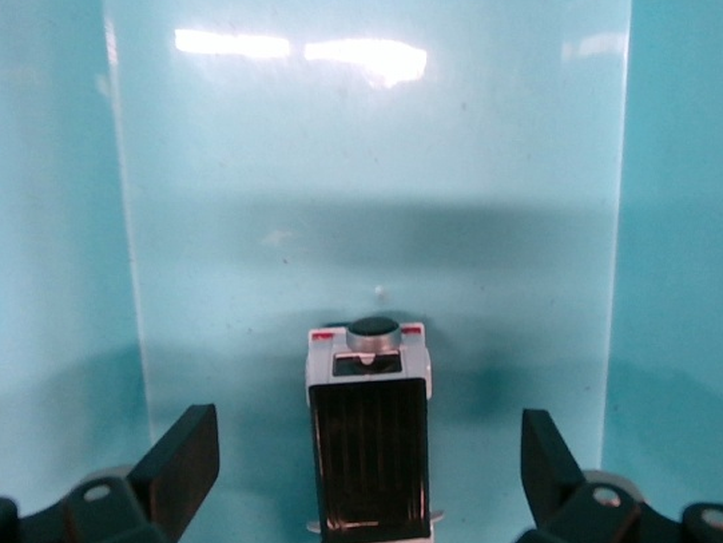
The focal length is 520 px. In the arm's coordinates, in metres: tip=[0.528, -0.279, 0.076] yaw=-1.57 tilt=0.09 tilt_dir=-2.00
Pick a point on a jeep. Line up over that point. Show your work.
Jeep: pixel (369, 447)
Going straight down, the gripper lands at: (372, 388)
Error right in the image ≈ -0.001 m
Error up in the image ≈ -0.023 m
Image right, in the arm's axes = (cos(yaw), sin(yaw)) = (cos(-1.57), sin(-1.57)) = (0.001, -1.000)
Image up, in the arm's axes = (-sin(yaw), cos(yaw)) = (1.000, 0.001)
Move = error right · image right + error up · image up = -0.001 · (0.001, -1.000) + (-0.023) · (1.000, 0.001) = (-0.023, 0.001) m
New position = tip + move = (0.528, -0.279) + (-0.023, 0.001) = (0.505, -0.278) m
Length of the move = √((-0.023)² + 0.001²) = 0.023 m
Already lined up (within 0.02 m)? 0.023 ≥ 0.02, so no
